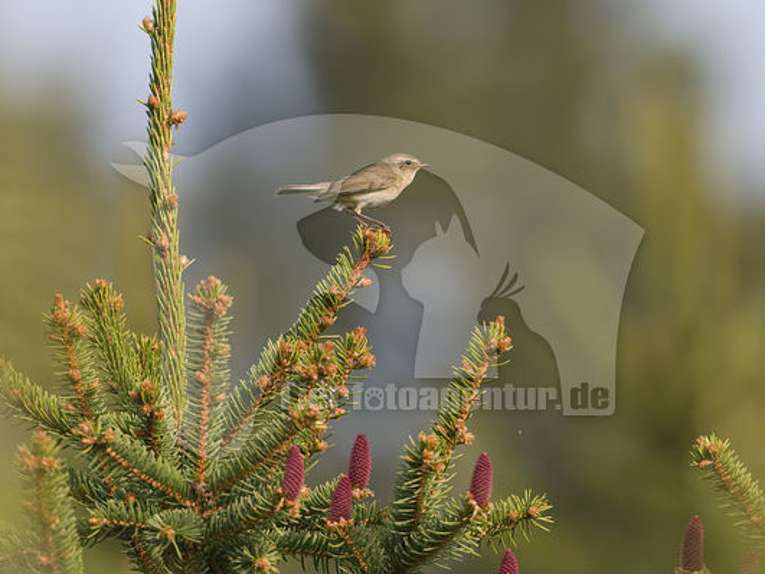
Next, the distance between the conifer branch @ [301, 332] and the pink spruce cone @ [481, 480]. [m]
0.189 m
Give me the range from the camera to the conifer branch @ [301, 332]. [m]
0.901 m
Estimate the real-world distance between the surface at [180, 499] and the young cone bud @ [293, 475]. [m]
0.098 m
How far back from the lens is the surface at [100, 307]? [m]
0.847 m
